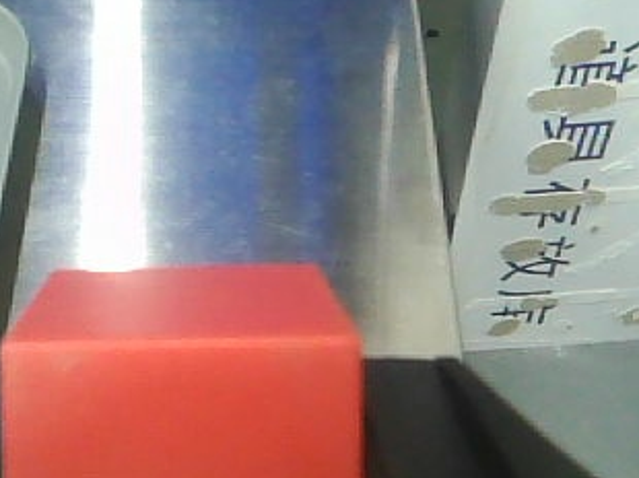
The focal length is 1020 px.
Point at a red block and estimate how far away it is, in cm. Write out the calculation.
Position in the image: (184, 458)
Opposite edges: (3, 473), (363, 473)
Apparent size = 363 − 3 = 360 px
Actual size ≈ 3.3 cm
Depth = focal length × actual size / apparent size = 1020 × 3.3 / 360 = 9.3 cm
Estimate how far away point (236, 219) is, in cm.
32.6
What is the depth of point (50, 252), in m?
0.32
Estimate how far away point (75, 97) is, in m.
0.36
